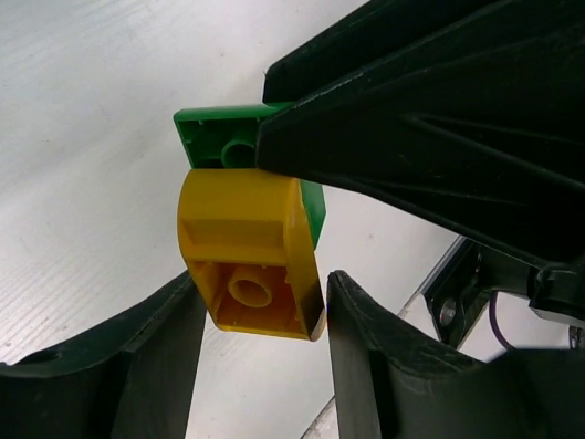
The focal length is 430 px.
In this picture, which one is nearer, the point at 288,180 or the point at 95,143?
the point at 288,180

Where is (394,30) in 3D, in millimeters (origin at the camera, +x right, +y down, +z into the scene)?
(23, -43, 100)

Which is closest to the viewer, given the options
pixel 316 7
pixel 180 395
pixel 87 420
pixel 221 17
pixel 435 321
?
pixel 87 420

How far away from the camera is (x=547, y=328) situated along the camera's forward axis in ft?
2.237

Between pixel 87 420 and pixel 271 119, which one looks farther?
pixel 271 119

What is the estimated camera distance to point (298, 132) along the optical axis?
9.7cm

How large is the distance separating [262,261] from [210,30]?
0.156 m

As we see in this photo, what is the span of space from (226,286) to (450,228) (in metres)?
0.073

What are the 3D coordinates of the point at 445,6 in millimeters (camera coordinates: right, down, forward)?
(33, -46, 94)

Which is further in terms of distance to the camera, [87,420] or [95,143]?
[95,143]

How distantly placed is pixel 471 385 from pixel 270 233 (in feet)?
0.249

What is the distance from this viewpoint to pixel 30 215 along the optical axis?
0.184 m

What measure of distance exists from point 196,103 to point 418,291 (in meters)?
0.281

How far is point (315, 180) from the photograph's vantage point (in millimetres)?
107

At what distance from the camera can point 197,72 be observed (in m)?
0.223

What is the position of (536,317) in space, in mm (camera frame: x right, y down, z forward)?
(359, 145, 637)

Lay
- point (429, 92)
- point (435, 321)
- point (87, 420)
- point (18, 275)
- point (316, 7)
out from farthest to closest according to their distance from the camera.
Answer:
point (435, 321) → point (316, 7) → point (18, 275) → point (429, 92) → point (87, 420)

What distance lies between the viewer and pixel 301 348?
0.316 metres

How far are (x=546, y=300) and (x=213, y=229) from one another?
37.0cm

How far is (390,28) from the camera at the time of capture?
0.326 feet

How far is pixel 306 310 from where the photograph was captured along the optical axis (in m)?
0.132

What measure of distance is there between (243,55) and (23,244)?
14.7 centimetres

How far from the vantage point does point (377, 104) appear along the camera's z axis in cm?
8.8
